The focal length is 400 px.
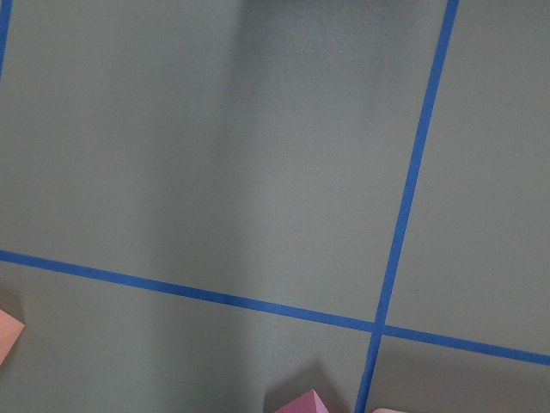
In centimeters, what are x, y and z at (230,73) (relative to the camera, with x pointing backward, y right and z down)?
(-36.8, -4.1, -12.2)

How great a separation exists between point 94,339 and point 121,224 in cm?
11.7

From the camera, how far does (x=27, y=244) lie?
38.3cm

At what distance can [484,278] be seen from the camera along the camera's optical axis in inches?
14.93

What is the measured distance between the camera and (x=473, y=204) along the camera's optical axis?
374mm

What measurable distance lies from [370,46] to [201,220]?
22.5cm

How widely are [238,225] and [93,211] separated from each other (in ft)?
0.459

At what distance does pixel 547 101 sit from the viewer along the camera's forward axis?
36.5 cm

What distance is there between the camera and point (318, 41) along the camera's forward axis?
0.364 metres

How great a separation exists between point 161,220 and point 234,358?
0.152 m

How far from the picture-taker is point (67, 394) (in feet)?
1.292

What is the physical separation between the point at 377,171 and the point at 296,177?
0.076 m

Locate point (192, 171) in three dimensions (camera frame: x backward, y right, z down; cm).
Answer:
(-37.5, -7.9, -3.2)

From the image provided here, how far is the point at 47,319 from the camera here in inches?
15.29

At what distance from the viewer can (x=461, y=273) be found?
14.93 inches

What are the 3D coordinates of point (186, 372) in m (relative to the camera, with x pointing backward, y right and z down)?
(-0.391, -0.087, 0.165)

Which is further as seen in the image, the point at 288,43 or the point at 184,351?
the point at 184,351

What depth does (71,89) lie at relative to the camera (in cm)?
37.1

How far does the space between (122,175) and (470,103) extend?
0.332 metres
